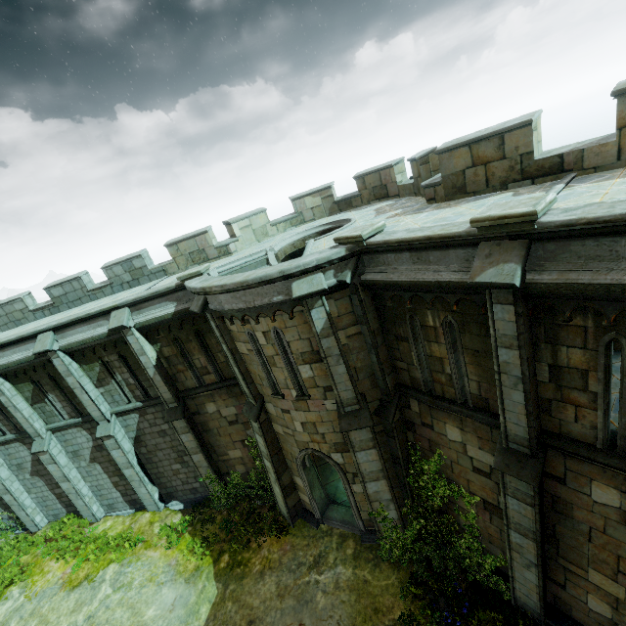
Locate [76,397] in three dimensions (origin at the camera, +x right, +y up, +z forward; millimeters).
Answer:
(-10666, -3820, 14133)

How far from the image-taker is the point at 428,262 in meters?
6.55

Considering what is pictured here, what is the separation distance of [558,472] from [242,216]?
573 inches

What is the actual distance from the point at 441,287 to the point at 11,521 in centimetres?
2485

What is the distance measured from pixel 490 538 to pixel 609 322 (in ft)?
25.2

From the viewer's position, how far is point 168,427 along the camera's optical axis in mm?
14273

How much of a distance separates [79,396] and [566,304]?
1696 centimetres

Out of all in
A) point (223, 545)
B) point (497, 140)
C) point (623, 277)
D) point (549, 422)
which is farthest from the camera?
point (223, 545)

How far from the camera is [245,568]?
1184cm

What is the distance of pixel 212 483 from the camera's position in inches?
570

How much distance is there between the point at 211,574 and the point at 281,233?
15039 mm

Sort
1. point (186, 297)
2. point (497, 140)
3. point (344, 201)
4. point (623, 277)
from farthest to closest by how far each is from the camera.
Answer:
point (344, 201) > point (186, 297) > point (497, 140) > point (623, 277)

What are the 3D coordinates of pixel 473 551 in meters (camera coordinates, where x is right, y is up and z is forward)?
(4.80, -7.10, 9.34)

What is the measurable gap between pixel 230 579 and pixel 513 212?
1472cm

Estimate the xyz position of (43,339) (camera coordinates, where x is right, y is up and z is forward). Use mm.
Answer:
(-10748, -1073, 12484)

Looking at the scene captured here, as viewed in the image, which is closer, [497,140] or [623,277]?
[623,277]

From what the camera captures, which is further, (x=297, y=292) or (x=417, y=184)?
(x=417, y=184)

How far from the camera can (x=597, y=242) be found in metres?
4.41

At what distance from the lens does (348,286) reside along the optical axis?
325 inches

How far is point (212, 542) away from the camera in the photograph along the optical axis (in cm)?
1313

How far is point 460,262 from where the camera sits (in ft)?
19.9

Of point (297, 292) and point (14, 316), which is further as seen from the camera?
point (14, 316)

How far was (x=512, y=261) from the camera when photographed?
4.96 m
